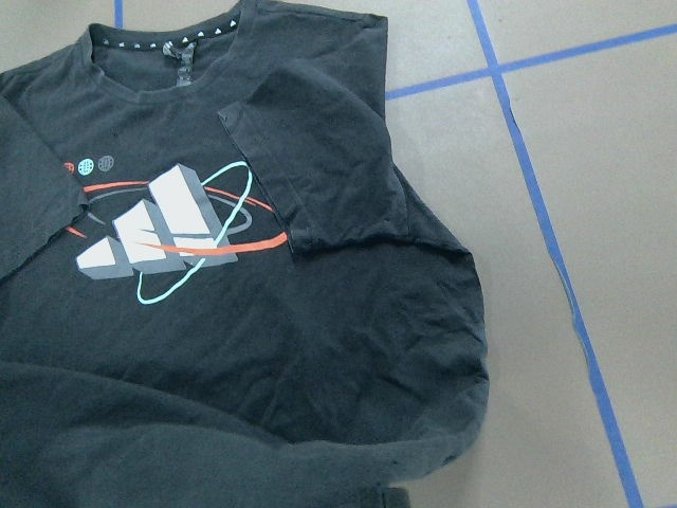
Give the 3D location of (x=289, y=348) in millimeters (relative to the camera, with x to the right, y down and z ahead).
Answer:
(-42, 80, 405)

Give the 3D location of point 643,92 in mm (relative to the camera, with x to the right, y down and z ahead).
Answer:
(283, -149, 454)

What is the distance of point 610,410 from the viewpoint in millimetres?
371

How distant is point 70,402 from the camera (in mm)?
395

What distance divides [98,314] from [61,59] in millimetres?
322

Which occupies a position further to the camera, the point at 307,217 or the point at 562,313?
the point at 307,217

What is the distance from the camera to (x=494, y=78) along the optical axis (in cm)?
48.0

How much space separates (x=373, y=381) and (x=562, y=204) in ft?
0.741

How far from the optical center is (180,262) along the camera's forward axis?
0.451 m

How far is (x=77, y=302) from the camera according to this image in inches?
17.79

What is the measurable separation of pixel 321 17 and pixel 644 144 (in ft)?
1.132

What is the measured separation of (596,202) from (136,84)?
483mm

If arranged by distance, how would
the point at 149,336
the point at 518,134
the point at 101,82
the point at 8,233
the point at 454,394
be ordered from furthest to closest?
the point at 101,82
the point at 8,233
the point at 518,134
the point at 149,336
the point at 454,394

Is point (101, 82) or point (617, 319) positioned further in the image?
point (101, 82)

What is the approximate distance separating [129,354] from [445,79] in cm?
39.3

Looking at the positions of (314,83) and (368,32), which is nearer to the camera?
(314,83)

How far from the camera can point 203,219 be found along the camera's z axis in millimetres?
462

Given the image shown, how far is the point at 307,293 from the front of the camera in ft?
1.393

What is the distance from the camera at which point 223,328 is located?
42.1cm

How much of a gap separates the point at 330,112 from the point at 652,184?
0.291 metres

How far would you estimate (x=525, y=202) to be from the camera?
0.435m

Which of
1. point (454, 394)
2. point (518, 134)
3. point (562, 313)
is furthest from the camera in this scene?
point (518, 134)

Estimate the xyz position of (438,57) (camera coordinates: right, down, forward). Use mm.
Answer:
(101, -199, 499)
